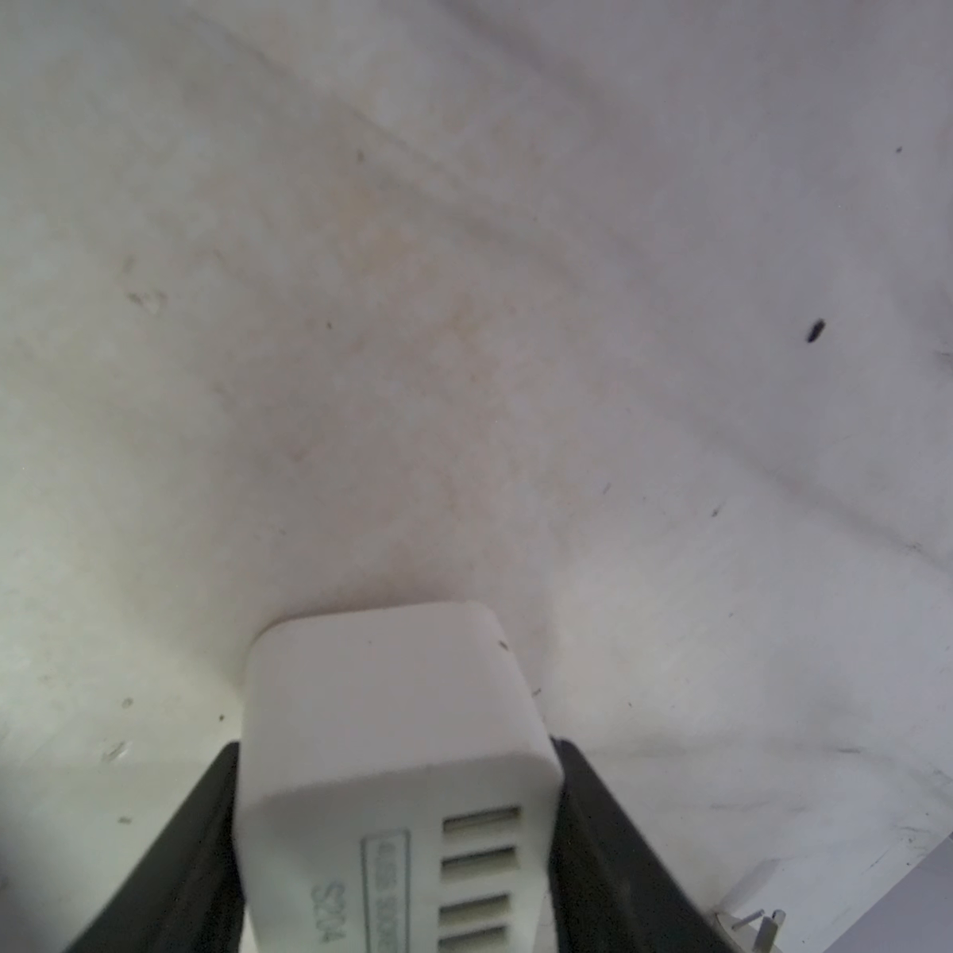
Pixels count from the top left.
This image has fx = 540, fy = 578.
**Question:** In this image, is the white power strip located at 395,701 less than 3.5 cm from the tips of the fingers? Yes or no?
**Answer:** yes

